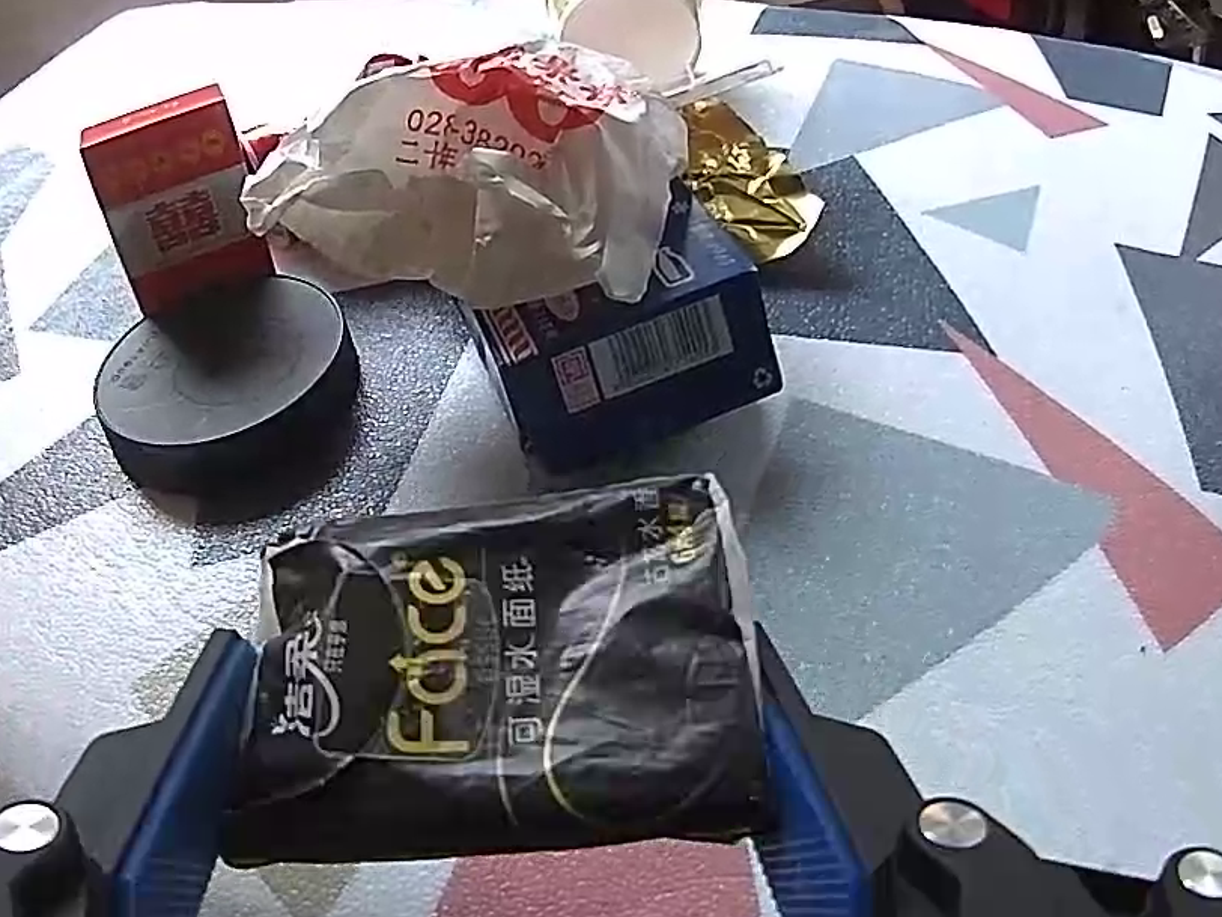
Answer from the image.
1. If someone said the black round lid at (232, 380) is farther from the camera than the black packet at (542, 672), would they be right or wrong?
Right.
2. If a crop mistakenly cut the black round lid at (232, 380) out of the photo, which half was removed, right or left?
Left.
